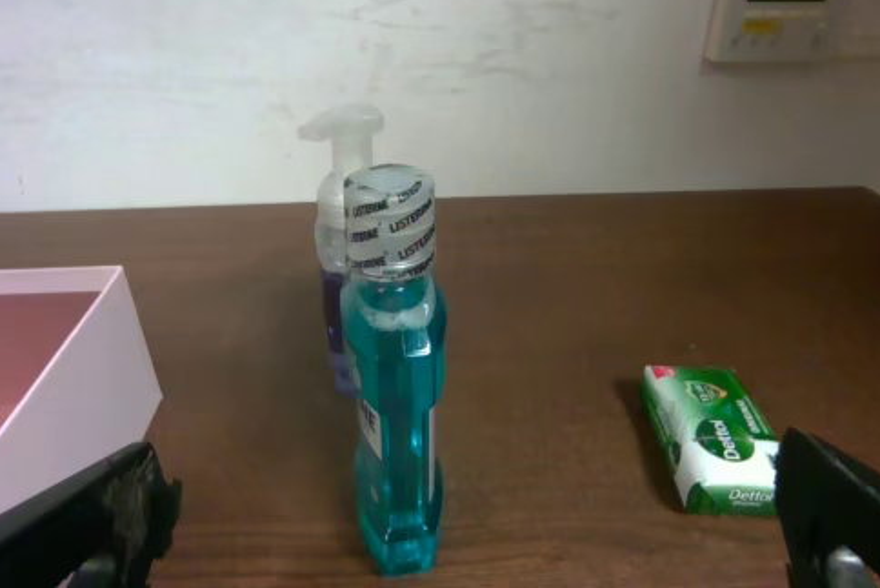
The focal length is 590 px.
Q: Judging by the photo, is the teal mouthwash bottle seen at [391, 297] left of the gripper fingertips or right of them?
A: left
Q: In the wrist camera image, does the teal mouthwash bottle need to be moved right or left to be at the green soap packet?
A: right
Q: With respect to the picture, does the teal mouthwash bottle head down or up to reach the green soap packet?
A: down
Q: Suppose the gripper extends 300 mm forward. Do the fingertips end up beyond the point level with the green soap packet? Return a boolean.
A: True
